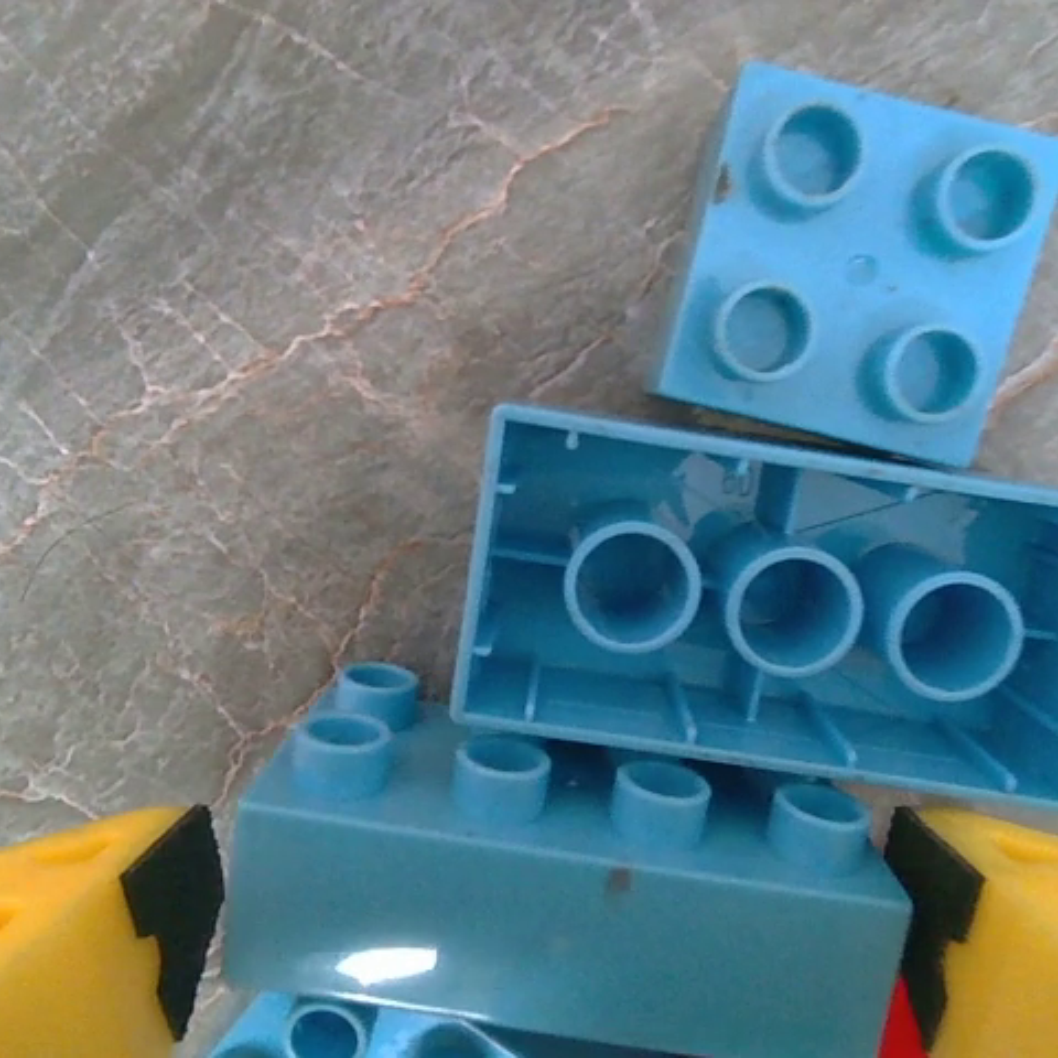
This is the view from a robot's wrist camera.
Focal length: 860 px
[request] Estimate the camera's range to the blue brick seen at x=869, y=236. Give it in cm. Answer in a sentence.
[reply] The blue brick seen at x=869, y=236 has a depth from the camera of 8.0 centimetres.
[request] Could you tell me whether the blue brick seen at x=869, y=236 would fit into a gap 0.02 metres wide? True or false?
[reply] false
